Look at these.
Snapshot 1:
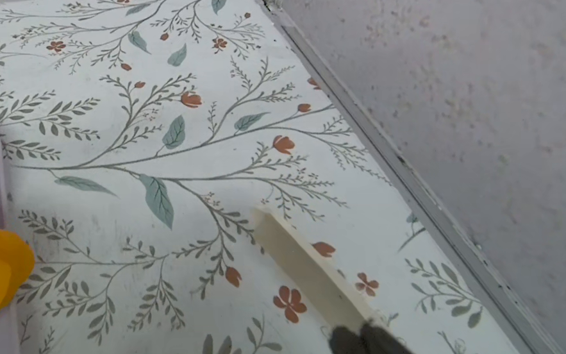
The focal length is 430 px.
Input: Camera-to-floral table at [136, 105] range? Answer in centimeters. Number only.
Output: 30.5
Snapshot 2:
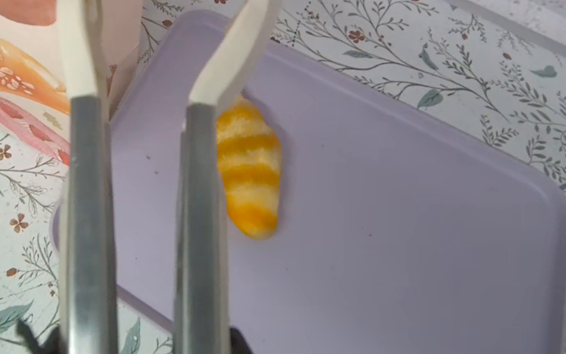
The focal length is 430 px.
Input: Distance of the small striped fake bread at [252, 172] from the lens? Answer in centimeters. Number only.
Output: 35.9
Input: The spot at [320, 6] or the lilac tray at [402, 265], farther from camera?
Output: spot at [320, 6]
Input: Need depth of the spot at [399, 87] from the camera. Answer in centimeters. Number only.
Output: 47.9
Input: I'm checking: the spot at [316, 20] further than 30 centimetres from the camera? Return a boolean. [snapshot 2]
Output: True
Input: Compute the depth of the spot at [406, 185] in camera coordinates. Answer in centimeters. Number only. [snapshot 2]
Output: 43.7
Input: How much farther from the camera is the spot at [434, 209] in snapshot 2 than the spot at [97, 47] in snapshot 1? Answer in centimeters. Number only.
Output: 10.4
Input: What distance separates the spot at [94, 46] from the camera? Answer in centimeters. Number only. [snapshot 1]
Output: 33.4
